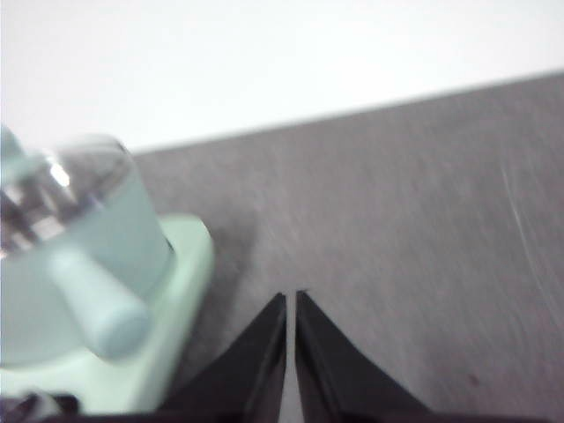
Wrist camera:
Need depth of the spot at pixel (14, 70) from the camera.
A: 738mm
B: 346mm

A

Could you estimate how far the spot at pixel (170, 367) is from the camera?
A: 278mm
B: 592mm

A

What's the camera's distance to the spot at pixel (301, 256)?
A: 387mm
B: 224mm

A

Is the spot at pixel (196, 336) out past 200mm from the camera?
A: Yes
B: No

A

Pick the nearer of the spot at pixel (25, 152) and the spot at pixel (16, 128).
A: the spot at pixel (25, 152)
B: the spot at pixel (16, 128)

A

Give the depth of the spot at pixel (229, 274) relative to the camera.
A: 183mm
B: 568mm
C: 266mm
D: 389mm

D

